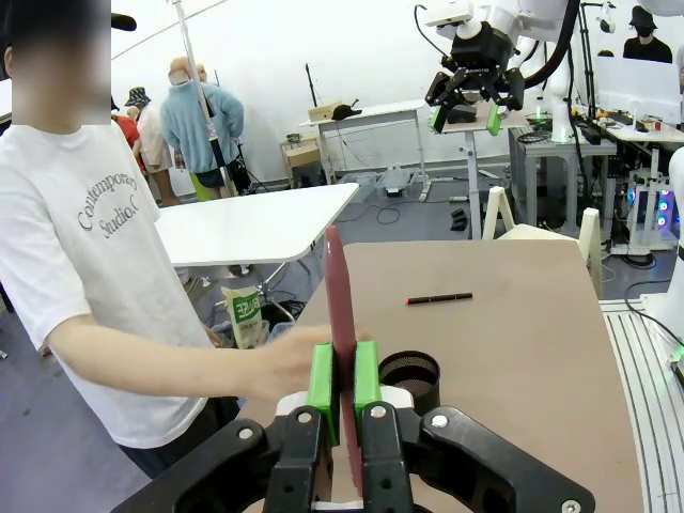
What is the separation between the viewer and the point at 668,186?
1918 mm

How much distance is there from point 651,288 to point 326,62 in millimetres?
3881

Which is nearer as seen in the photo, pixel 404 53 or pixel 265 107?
pixel 404 53

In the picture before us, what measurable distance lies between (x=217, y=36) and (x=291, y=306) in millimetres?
3778

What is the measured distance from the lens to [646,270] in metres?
1.927

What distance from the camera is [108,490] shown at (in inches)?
55.61

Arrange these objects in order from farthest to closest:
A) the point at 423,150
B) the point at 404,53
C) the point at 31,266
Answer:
the point at 423,150
the point at 404,53
the point at 31,266

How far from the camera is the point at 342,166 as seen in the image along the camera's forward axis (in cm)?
442.1

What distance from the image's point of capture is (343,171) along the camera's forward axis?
4430 mm

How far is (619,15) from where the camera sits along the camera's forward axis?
2.460 metres

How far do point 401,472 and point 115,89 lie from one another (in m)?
6.646

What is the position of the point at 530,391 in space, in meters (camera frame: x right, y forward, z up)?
(0.275, 0.511, -0.185)

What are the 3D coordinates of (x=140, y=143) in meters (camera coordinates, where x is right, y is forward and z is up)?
(-1.950, 3.195, 1.173)

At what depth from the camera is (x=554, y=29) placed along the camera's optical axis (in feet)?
1.524

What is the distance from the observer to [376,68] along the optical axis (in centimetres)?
389.8

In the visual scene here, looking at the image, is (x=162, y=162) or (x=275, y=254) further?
(x=162, y=162)

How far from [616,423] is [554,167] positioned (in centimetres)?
269.9

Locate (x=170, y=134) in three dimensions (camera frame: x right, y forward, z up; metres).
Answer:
(-1.311, 2.578, 0.995)

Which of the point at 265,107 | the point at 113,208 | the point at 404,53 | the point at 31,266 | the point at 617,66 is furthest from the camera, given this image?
the point at 265,107

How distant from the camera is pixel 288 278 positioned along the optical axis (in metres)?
2.872

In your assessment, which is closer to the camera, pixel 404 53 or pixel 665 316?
pixel 665 316

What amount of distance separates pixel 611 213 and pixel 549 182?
657 mm

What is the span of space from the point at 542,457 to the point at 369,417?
1.456ft
